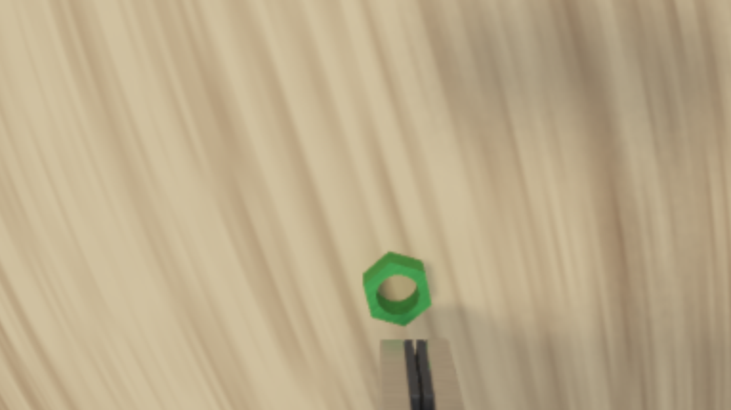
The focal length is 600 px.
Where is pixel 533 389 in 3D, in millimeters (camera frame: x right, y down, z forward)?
(50, 55, 170)

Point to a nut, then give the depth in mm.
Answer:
[401, 306], 157 mm

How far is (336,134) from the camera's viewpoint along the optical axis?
0.486 feet

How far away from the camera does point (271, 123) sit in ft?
0.483

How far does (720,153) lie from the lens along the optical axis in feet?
0.489

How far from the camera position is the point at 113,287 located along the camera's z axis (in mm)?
160

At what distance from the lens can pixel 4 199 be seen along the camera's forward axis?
152mm

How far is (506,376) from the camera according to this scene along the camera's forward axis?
168mm

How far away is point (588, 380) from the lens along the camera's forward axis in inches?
6.65

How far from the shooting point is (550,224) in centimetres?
15.5
